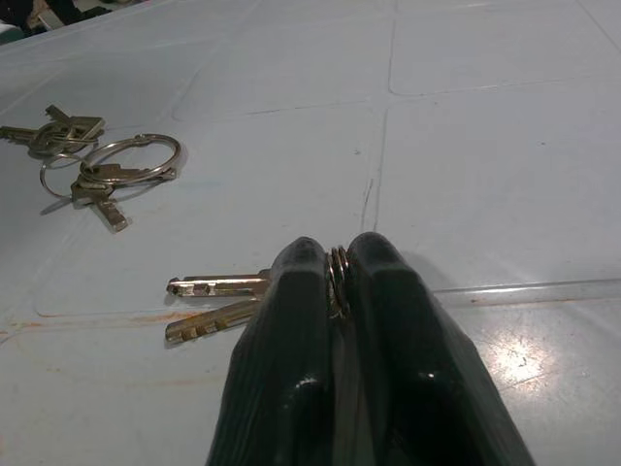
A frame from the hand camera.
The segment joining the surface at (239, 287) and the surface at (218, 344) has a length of 1.7cm.
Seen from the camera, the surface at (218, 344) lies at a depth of 10.4cm.
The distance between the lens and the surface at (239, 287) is 11.3cm.
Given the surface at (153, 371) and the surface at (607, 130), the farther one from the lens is the surface at (607, 130).
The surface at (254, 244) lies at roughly 12.6cm from the camera.
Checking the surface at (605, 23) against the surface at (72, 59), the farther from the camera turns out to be the surface at (72, 59).
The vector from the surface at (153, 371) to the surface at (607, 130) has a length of 16.8cm.
